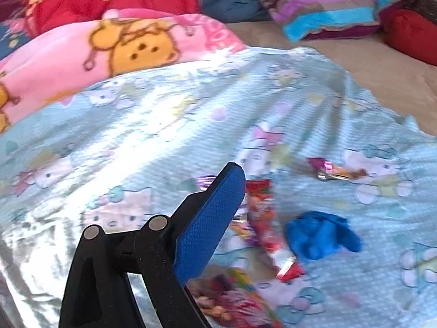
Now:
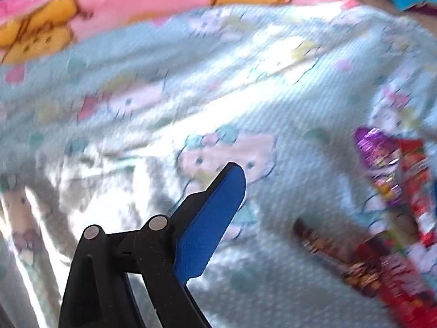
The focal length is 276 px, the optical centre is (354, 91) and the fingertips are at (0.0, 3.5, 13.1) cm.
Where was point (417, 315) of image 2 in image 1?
out of view
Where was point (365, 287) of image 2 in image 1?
[219, 318]
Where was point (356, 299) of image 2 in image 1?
out of view
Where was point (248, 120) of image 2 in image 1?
[132, 180]
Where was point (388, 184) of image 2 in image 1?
[240, 225]
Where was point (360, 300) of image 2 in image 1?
out of view
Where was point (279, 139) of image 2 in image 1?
[155, 194]
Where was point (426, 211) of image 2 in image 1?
[281, 247]
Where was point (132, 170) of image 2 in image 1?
[53, 229]
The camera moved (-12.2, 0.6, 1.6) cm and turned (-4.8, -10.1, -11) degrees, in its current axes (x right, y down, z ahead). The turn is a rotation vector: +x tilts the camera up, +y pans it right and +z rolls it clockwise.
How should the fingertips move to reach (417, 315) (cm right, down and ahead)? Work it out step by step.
Match in image 1: out of view, so can't triangulate
Depth ≈ 14.3 cm
Right of the camera ≈ 4.5 cm
Down from the camera ≈ 15.9 cm
From the fingertips = (right, down, depth) - fingertips = (4.5, 15.9, 14.3) - (0.0, 3.5, 13.1) = (4.5, 12.4, 1.2) cm
Between the fingers? no
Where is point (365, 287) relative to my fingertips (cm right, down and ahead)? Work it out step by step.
Match in image 1: (219, 318)
Lens distortion: too large to triangulate
Depth ≈ 16.3 cm
Right of the camera ≈ 0.8 cm
Down from the camera ≈ 14.3 cm
From the fingertips = (right, down, depth) - fingertips = (0.8, 14.3, 16.3) - (0.0, 3.5, 13.1) = (0.8, 10.8, 3.2) cm
Between the fingers? no
